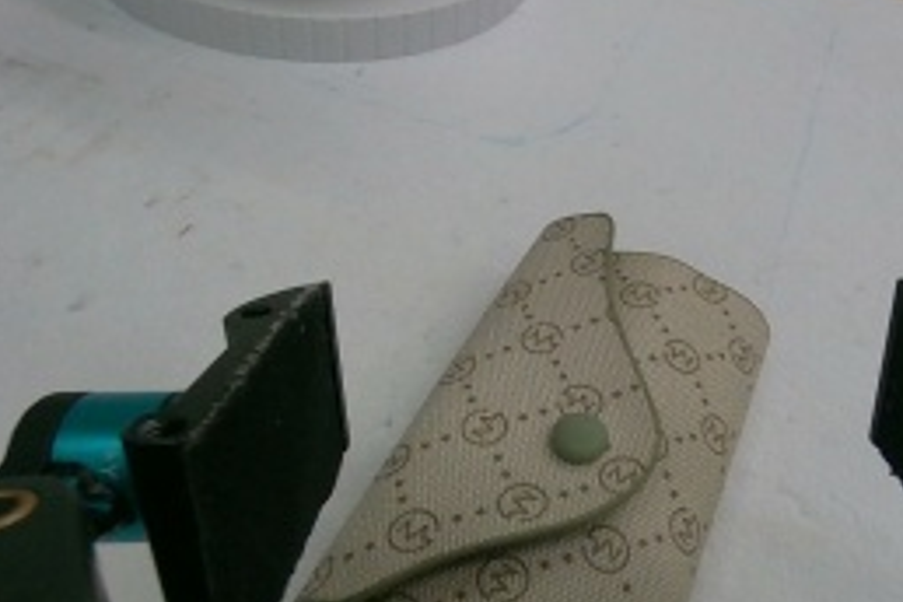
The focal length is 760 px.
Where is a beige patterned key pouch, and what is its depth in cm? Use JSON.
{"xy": [502, 586], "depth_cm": 12.4}
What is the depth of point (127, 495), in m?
0.078
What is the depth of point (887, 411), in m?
0.112
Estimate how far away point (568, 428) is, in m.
0.136
